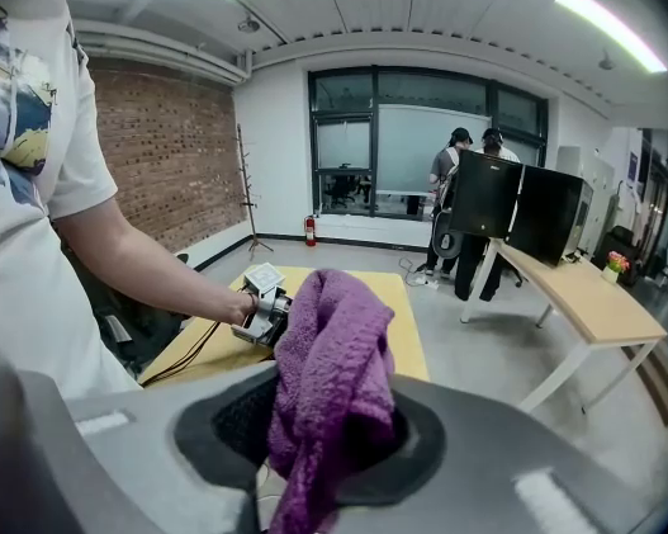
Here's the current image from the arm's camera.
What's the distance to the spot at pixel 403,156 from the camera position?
Somewhere near 91.9 inches.
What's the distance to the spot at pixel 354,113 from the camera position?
Somewhere near 84.9 inches.
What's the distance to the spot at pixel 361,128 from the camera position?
Somewhere near 89.2 inches.
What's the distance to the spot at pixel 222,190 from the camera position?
Somewhere near 87.7 inches.
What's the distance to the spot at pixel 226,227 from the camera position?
Somewhere near 94.6 inches.
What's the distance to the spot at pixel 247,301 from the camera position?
Somewhere near 13.1 inches.
